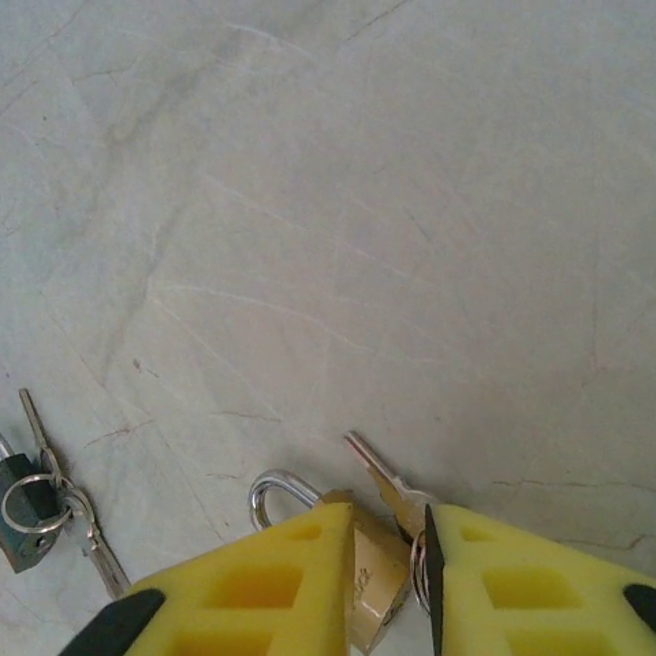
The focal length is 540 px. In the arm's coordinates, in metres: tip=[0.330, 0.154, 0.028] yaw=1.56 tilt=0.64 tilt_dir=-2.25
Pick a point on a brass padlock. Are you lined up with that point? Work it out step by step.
Brass padlock: pixel (380, 550)
Spot straight below the gripper: (432, 499)
Gap right in the image ~ -0.008 m
Gap up in the image ~ -0.009 m
Image right, in the arm's axes = (cos(yaw), sin(yaw)) = (cos(1.56), sin(1.56)) = (0.011, 1.000)
Image up, in the arm's axes = (-sin(yaw), cos(yaw)) = (-1.000, 0.011)
Move = gap right * image right + gap up * image up = -0.008 * (0.011, 1.000) + (-0.009) * (-1.000, 0.011) = (0.009, -0.008) m
New position = tip + move = (0.330, 0.154) + (0.009, -0.008) = (0.339, 0.146) m
Distance to move = sqrt(0.009**2 + (-0.008)**2) = 0.012 m
Lined up (within 0.02 m)? 0.012 < 0.02, so yes
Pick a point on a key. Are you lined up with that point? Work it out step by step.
Key: pixel (407, 502)
Spot straight below the gripper: (432, 499)
Gap right in the image ~ -0.006 m
Gap up in the image ~ -0.001 m
Image right, in the arm's axes = (cos(yaw), sin(yaw)) = (cos(1.56), sin(1.56)) = (0.011, 1.000)
Image up, in the arm's axes = (-sin(yaw), cos(yaw)) = (-1.000, 0.011)
Move = gap right * image right + gap up * image up = -0.006 * (0.011, 1.000) + (-0.001) * (-1.000, 0.011) = (0.001, -0.006) m
New position = tip + move = (0.330, 0.154) + (0.001, -0.006) = (0.331, 0.148) m
Distance to move = sqrt(0.001**2 + (-0.006)**2) = 0.006 m
Lined up (within 0.02 m)? 0.006 < 0.02, so yes
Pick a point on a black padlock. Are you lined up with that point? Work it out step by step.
Black padlock: pixel (30, 509)
Spot straight below the gripper: (432, 499)
Gap right in the image ~ -0.143 m
Gap up in the image ~ -0.029 m
Image right, in the arm's axes = (cos(yaw), sin(yaw)) = (cos(1.56), sin(1.56)) = (0.011, 1.000)
Image up, in the arm's axes = (-sin(yaw), cos(yaw)) = (-1.000, 0.011)
Move = gap right * image right + gap up * image up = -0.143 * (0.011, 1.000) + (-0.029) * (-1.000, 0.011) = (0.027, -0.143) m
New position = tip + move = (0.330, 0.154) + (0.027, -0.143) = (0.357, 0.011) m
Distance to move = sqrt(0.027**2 + (-0.143)**2) = 0.146 m
Lined up (within 0.02 m)? 0.146 >= 0.02, so no
